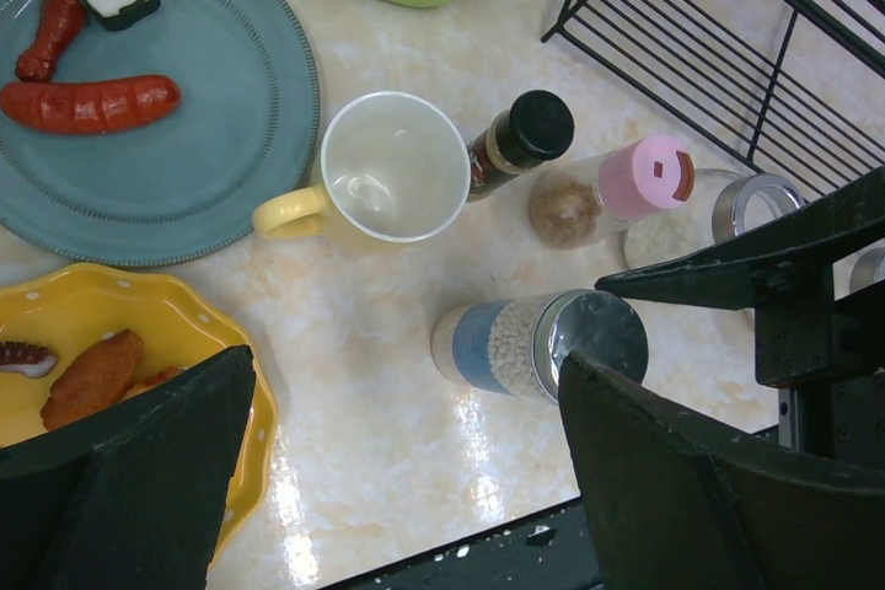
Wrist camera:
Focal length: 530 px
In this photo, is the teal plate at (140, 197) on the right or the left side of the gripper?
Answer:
Left
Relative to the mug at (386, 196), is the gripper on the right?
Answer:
Yes
